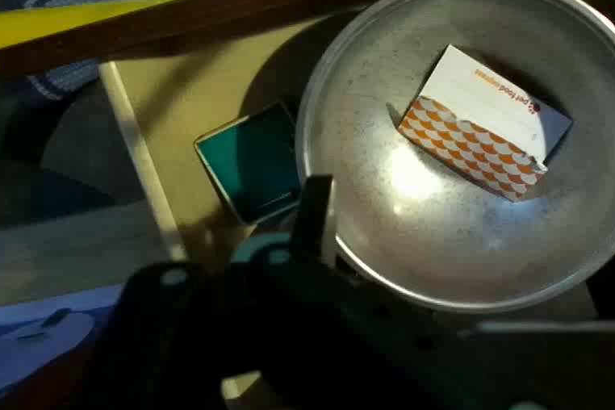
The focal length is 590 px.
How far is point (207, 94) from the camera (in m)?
0.409
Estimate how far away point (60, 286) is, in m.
1.642
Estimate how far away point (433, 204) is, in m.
0.402
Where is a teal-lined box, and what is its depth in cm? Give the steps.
Position in the image: (251, 164)
Edge pixels: (238, 121), (279, 214)
Apparent size = sqrt((279 - 238)^2 + (214 - 121)^2) = 102 px
Physical size ≈ 7.2 cm
Distance from the camera = focal length * physical size / apparent size = 590 * 7.2 / 102 = 41.6 cm
